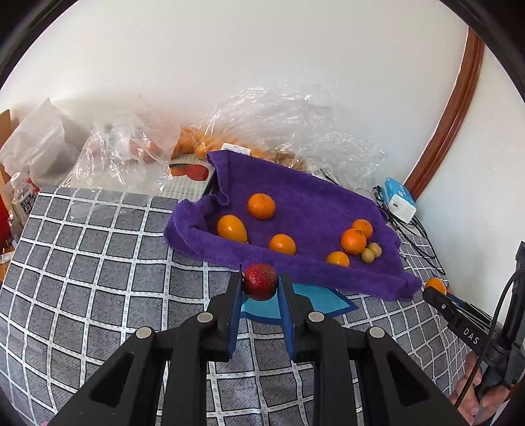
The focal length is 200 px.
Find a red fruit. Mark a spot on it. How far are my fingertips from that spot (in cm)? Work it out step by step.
Where the fingertips would meet: at (258, 280), depth ≈ 13.1 cm
Red fruit: at (259, 280), depth ≈ 10.8 cm
Ahead = object depth - fingertip depth = 10.8 - 13.1 = -2.3 cm
Right of the fingertips ≈ 0.0 cm
Down from the fingertips ≈ -0.6 cm
Total distance = √(ahead² + right² + down²) = √((-2.3)² + 0.0² + (-0.6)²) = 2.4 cm
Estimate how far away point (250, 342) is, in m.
0.171
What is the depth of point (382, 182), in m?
0.582
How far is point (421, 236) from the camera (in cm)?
47.5
